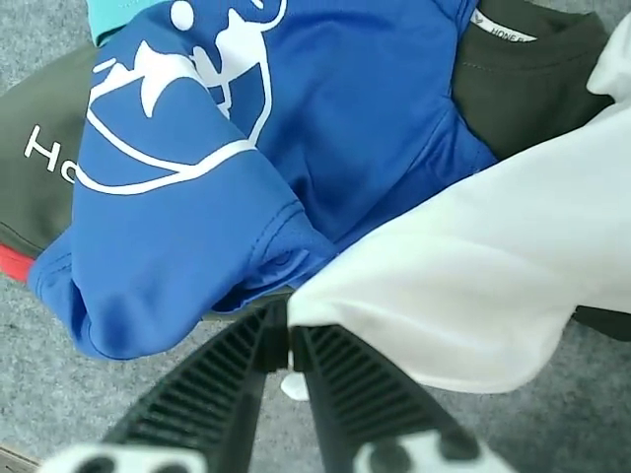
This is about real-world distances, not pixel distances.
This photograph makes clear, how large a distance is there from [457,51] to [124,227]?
17.9cm

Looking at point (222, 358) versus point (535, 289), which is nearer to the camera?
point (222, 358)

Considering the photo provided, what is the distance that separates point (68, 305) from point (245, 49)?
0.143 metres

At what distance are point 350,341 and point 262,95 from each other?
0.136 m

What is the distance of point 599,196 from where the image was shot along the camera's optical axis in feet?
0.502

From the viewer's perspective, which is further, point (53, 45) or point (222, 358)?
point (53, 45)

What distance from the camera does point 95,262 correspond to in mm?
182

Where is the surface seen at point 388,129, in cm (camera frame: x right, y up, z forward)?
(3.6, 5.1, 21.2)

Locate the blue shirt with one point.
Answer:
(297, 128)

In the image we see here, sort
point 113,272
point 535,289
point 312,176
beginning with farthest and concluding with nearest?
1. point 312,176
2. point 113,272
3. point 535,289

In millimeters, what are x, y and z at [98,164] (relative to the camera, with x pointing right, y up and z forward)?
(-84, 29, 175)

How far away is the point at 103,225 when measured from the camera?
0.583 ft

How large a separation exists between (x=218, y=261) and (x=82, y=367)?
0.184 m

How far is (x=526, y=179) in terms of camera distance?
0.151 metres

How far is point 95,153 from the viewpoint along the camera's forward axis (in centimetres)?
17.5

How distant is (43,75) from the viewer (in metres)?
0.231

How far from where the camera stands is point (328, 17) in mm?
203

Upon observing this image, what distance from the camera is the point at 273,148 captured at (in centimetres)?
20.4
